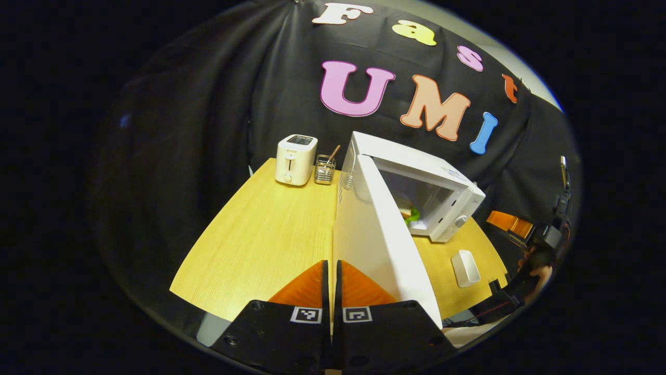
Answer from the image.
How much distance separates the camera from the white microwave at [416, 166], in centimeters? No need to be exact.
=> The camera is 35 cm from the white microwave at [416, 166].
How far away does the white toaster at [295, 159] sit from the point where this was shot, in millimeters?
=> Somewhere near 539 mm.
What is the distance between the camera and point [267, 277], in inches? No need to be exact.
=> Its depth is about 11 in.
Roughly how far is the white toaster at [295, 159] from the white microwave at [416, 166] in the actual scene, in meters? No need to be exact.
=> Roughly 0.38 m in a straight line.
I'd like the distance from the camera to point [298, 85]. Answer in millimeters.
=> It's roughly 616 mm from the lens.
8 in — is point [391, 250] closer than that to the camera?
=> yep
